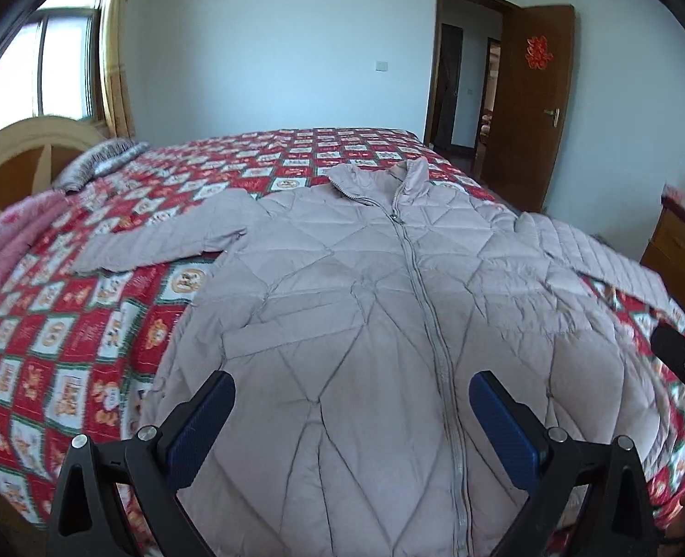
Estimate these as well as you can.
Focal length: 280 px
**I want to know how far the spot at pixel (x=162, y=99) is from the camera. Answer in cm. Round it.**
165cm

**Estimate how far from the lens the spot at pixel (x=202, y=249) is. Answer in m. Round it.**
0.37m

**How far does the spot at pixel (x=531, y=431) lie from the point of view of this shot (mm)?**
59mm

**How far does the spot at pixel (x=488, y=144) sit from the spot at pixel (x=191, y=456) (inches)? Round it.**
124in

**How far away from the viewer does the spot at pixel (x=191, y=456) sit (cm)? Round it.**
6cm

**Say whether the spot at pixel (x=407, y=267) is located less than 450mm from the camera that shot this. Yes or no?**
yes

